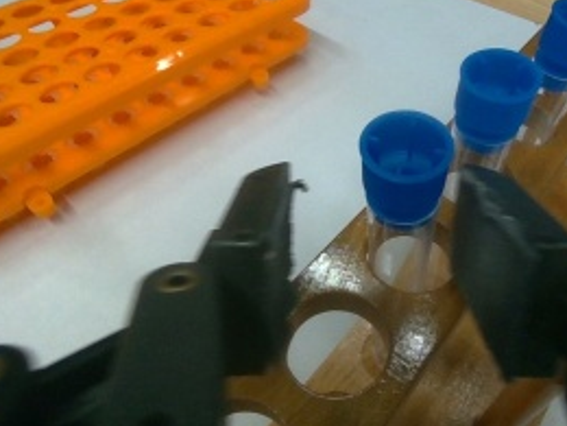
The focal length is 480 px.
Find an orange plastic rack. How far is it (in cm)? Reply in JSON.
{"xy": [20, 95], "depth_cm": 22.0}
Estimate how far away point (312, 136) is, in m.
0.269
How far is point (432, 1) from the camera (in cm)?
37.2
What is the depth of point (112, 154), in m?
0.239
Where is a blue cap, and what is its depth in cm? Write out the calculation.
Pixel: (406, 140)
Opposite edges: (406, 112), (406, 226)
Apparent size = 226 - 112 = 114 px
Physical size ~ 1.8 cm
Depth = focal length * physical size / apparent size = 480 * 1.8 / 114 = 7.6 cm
